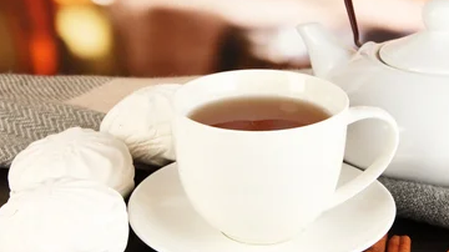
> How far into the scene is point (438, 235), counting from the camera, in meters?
0.731 meters.
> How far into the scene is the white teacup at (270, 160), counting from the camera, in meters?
0.645 meters.
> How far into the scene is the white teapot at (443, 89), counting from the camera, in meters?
0.744 meters.
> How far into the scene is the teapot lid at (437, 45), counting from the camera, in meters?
0.763 meters.
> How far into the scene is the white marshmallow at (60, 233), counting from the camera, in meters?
0.638 meters.
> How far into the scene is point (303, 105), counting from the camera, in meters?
0.713 meters.
